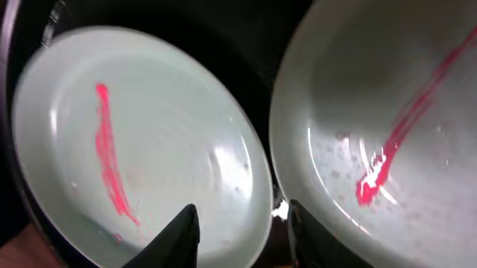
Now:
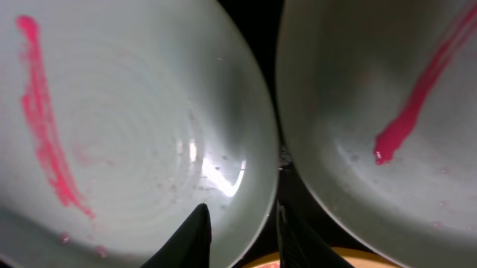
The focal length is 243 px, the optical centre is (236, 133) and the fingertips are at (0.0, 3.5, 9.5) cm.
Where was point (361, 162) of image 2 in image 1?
[346, 202]
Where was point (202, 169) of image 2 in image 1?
[219, 196]
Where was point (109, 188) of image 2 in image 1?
[151, 204]
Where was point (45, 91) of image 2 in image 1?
[110, 133]
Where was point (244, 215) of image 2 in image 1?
[251, 236]
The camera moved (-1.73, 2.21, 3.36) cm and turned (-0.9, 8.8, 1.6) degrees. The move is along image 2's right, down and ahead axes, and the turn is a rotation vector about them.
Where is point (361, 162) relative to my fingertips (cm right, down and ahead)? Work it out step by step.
Same point in image 1: (346, 202)
Lens distortion: small
With the camera's turn undone = (346, 202) rotated by (0.9, -8.8, -1.6) degrees = (305, 192)
Parallax in x = 305 − 361 = -56 px
Pixels from centre = 305 − 236 = 69 px
Depth = (focal length × move right − pixels from centre × move ahead) / parallax = (243 × (-1.73) − 69 × 3.36) / (-56) = (-420.39 − 231.84) / (-56) = -652.23 / (-56) = 11.6 cm
Right of the camera = (x − centre x) × depth / focal length = (361 − 236) × 11.6 / 243 = 6.0 cm
Down from the camera = (y − centre y) × depth / focal length = (162 − 133) × 11.6 / 243 = 1.4 cm
From the fingertips = (right, down, depth) − fingertips = (6.0, 1.4, 11.6) − (0.0, 3.5, 9.5) = (6.0, -2.1, 2.1) cm
Would closing now pinch that exact spot? no
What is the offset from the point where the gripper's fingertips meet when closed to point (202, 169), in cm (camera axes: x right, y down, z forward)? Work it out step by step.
Same point in image 1: (219, 196)
Lens distortion: small
With the camera's turn undone = (219, 196) rotated by (0.9, -8.8, -1.6) degrees = (183, 194)
Parallax in y = 194 − 169 = 25 px
Pixels from centre = 194 − 133 = 61 px
Depth = (focal length × move down − pixels from centre × move ahead) / parallax = (243 × 2.21 − 61 × 3.36) / 25 = (537.03 − 204.96) / 25 = 332.07 / 25 = 13.3 cm
Right of the camera = (x − centre x) × depth / focal length = (202 − 236) × 13.3 / 243 = -1.9 cm
Down from the camera = (y − centre y) × depth / focal length = (169 − 133) × 13.3 / 243 = 2.0 cm
From the fingertips = (right, down, depth) − fingertips = (-1.9, 2.0, 13.3) − (0.0, 3.5, 9.5) = (-1.9, -1.5, 3.8) cm
Would closing now pinch that exact spot? no
